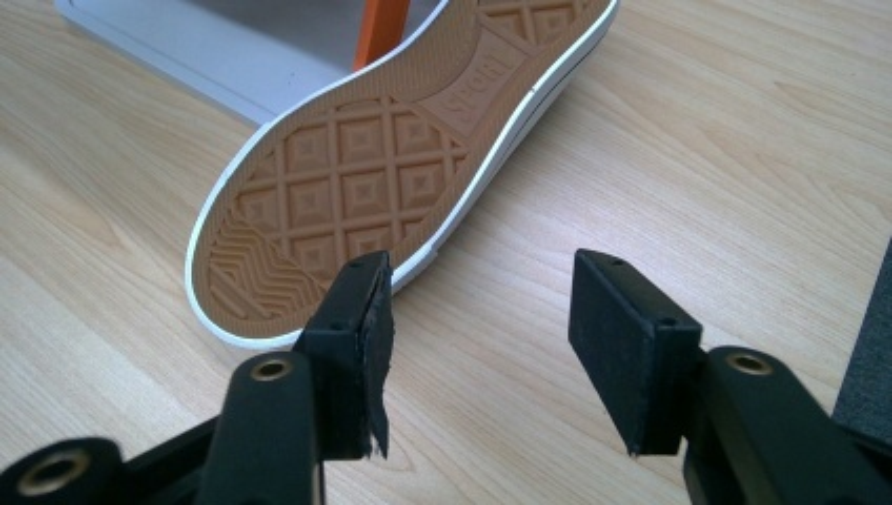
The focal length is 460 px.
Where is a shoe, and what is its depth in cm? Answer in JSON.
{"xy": [358, 177], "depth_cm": 19.4}
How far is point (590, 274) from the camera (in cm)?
9.2
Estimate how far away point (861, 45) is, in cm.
27.5
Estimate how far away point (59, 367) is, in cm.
22.0
